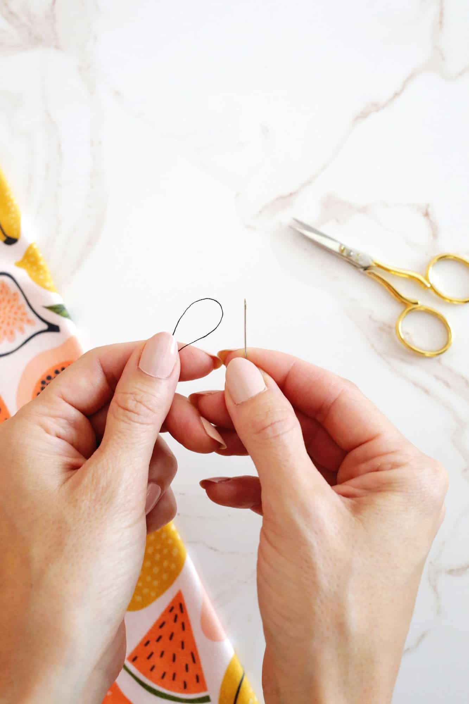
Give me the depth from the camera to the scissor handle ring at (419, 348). About 359 mm.
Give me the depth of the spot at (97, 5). About 371 mm.
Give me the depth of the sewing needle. About 323 mm.
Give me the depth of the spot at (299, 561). About 250 mm.
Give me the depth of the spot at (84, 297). About 362 mm.
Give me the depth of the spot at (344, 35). About 371 mm.
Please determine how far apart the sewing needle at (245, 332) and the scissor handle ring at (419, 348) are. About 91 mm.
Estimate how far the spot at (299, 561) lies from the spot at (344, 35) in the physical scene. About 256 mm.
